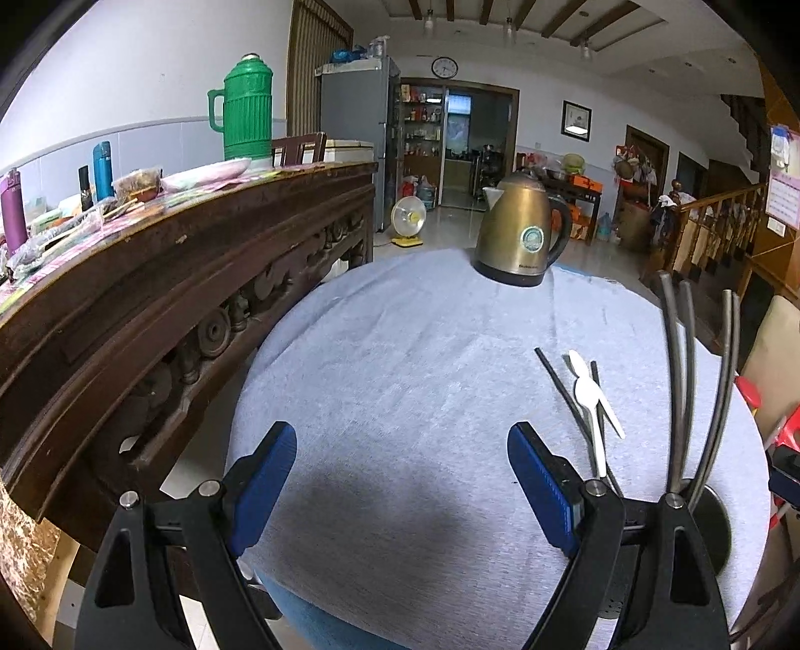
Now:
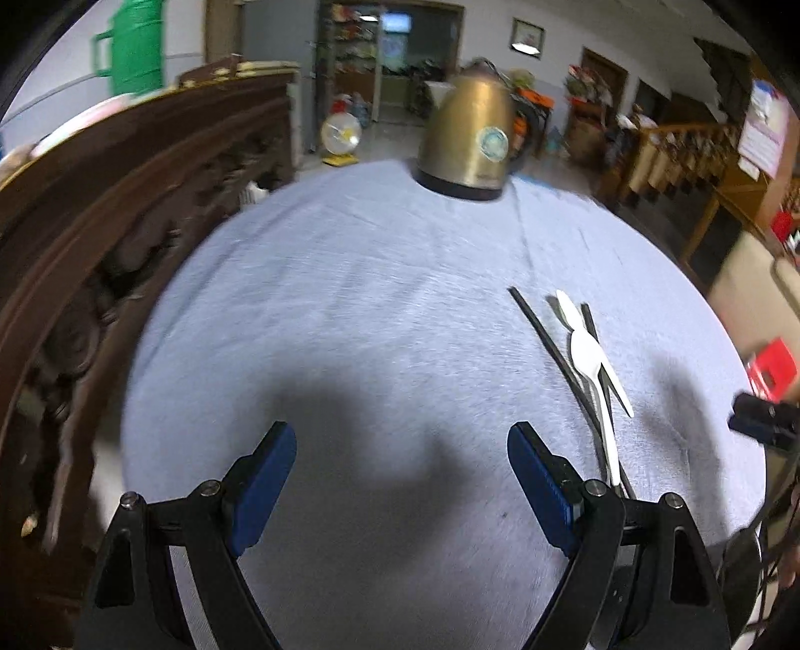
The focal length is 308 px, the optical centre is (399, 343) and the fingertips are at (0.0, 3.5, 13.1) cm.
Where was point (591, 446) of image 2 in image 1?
[586, 455]
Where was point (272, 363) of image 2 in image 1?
[365, 379]
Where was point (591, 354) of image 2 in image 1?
[591, 393]
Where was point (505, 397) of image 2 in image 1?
[522, 413]
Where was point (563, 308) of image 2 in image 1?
[573, 362]
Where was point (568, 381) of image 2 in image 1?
[570, 409]
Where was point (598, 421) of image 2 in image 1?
[591, 436]
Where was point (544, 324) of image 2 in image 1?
[557, 372]
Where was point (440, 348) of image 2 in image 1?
[480, 381]
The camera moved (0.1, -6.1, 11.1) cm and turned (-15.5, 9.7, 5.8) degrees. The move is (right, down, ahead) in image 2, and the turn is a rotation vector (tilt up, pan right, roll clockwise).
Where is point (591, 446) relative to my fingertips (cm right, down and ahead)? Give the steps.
Match in image 1: (586, 455)
Lens distortion: noticeable, but triangulation still works here
With the camera's turn undone = (586, 455) rotated by (15.5, -9.7, -5.8) degrees = (519, 348)
Shift in y = 348 − 446 = -98 px
Pixels from centre = 348 − 343 = 5 px
Depth = (focal length × move down − pixels from centre × move ahead) / shift = (308 × (-6.1) − 5 × 11.1) / (-98) = (-1878.8 − 55.5) / (-98) = -1934.3 / (-98) = 19.7 cm
Right of the camera ≈ 15.0 cm
Down from the camera ≈ 8.1 cm
Offset = (right, down, depth) − fingertips = (15.0, 8.1, 19.7) − (0.0, 3.5, 13.1) = (15.0, 4.6, 6.6) cm
Between the fingers? no
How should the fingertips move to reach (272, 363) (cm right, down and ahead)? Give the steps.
Match in image 1: (365, 379)
Lens distortion: small
With the camera's turn undone = (365, 379) rotated by (15.5, -9.7, -5.8) degrees = (310, 301)
Shift in y = 301 − 363 = -62 px
Pixels from centre = 301 − 343 = -42 px
Depth = (focal length × move down − pixels from centre × move ahead) / shift = (308 × (-6.1) − (-42) × 11.1) / (-62) = (-1878.8 − (-466.2)) / (-62) = -1412.6 / (-62) = 22.8 cm
Right of the camera ≈ -10.0 cm
Down from the camera ≈ 1.5 cm
Offset = (right, down, depth) − fingertips = (-10.0, 1.5, 22.8) − (0.0, 3.5, 13.1) = (-10.0, -2.0, 9.7) cm
Between the fingers? no
